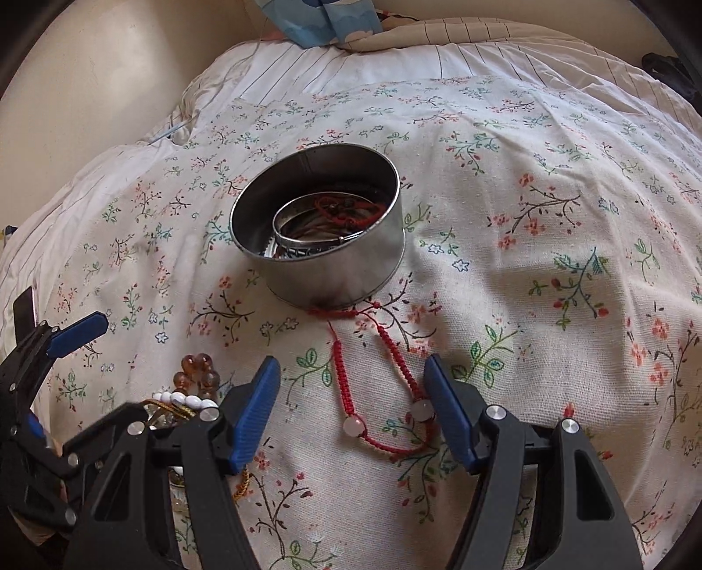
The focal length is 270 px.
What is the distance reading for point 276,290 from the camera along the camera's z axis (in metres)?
0.152

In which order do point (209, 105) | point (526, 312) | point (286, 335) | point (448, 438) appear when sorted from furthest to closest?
point (209, 105), point (286, 335), point (526, 312), point (448, 438)

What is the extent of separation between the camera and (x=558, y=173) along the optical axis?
11.6 cm

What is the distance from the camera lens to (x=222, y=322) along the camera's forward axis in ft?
0.525

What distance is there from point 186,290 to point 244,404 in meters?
0.142

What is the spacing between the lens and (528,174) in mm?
127

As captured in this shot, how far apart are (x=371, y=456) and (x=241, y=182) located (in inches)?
10.06

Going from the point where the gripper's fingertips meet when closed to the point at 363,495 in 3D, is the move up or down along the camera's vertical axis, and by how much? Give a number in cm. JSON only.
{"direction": "down", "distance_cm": 4.8}

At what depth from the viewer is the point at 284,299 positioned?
0.157 meters

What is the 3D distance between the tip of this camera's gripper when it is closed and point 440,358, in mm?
43

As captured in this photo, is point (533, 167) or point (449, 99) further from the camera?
point (449, 99)

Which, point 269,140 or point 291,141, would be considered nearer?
point 291,141

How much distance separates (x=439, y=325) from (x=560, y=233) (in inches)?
3.22

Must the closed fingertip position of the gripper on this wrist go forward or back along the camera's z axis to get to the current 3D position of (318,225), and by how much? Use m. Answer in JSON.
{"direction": "forward", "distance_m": 0.047}

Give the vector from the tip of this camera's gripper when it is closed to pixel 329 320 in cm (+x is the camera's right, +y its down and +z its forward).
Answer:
(-1.4, -2.3, 1.6)

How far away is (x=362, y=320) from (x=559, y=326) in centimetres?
9.8

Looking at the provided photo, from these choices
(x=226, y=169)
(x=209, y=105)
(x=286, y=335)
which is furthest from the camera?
(x=209, y=105)

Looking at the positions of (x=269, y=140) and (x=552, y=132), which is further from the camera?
(x=269, y=140)

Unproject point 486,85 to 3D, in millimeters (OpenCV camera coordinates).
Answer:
(186, -292, 256)

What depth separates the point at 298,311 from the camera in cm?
15.3

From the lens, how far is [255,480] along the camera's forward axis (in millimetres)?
101

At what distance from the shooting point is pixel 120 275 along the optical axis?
217 mm

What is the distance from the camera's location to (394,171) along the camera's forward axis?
13.3cm

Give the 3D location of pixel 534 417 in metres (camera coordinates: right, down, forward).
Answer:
(0.068, 0.046, 0.076)

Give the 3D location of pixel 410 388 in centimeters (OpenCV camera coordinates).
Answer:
(2.6, 4.1, 11.2)

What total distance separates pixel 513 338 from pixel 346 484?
0.098 meters

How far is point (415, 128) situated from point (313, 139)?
0.354ft
